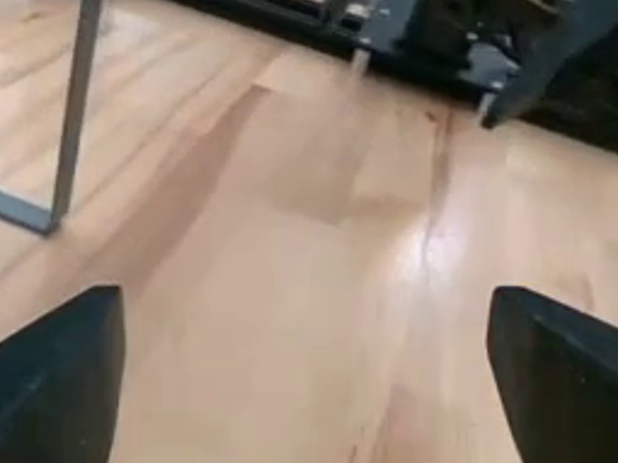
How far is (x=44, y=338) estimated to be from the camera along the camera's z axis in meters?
0.09

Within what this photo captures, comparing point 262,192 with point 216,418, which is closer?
point 216,418

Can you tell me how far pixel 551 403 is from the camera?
9.3 centimetres

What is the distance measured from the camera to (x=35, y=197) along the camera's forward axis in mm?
360

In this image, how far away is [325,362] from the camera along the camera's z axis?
0.32 m

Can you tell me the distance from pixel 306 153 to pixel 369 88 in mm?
149

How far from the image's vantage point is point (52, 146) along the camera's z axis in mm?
403

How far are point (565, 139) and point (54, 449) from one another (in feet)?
1.99

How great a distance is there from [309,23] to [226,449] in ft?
1.48

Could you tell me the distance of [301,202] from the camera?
0.43 m

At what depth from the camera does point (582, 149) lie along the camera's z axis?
627 mm

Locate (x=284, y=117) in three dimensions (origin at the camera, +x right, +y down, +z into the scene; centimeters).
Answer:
(-1.7, -7.6, 51.8)

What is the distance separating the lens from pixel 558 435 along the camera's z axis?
0.09 metres

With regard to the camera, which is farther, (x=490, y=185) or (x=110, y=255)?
(x=490, y=185)

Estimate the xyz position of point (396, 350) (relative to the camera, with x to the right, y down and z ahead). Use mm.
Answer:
(37, 51, 346)

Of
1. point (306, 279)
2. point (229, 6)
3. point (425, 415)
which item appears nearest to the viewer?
point (425, 415)

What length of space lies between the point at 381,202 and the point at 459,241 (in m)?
0.05

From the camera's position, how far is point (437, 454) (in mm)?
300

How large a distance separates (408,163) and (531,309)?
42.0 centimetres

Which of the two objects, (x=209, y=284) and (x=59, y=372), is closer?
(x=59, y=372)

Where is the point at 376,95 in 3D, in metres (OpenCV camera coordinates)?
(0.050, -0.104, 0.600)

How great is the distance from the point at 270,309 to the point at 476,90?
35.8 cm

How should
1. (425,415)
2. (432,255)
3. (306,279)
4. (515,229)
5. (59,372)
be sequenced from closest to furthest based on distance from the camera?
1. (59,372)
2. (425,415)
3. (306,279)
4. (432,255)
5. (515,229)
